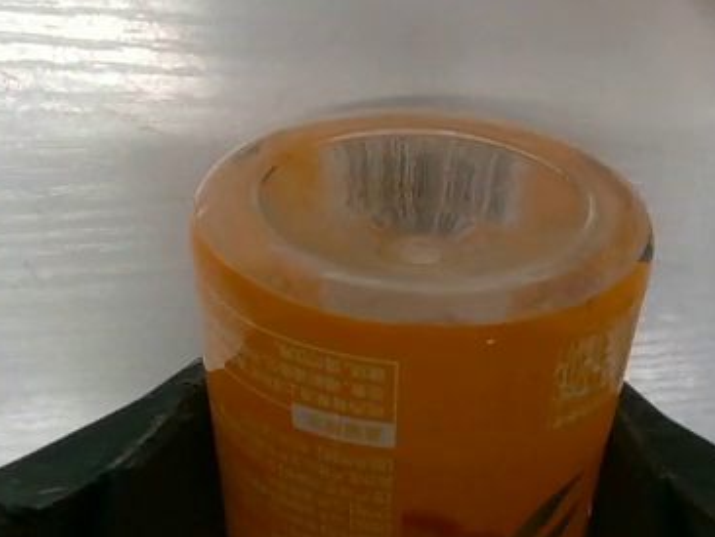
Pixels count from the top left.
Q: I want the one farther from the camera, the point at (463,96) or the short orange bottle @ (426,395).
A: the point at (463,96)
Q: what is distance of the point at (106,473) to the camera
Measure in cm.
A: 8.5 centimeters
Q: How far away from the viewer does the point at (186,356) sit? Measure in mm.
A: 160 millimeters
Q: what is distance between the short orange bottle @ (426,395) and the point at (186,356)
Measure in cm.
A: 9.0 centimeters
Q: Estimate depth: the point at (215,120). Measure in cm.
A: 14.8 centimeters
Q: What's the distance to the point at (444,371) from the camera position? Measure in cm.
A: 8.0 centimeters
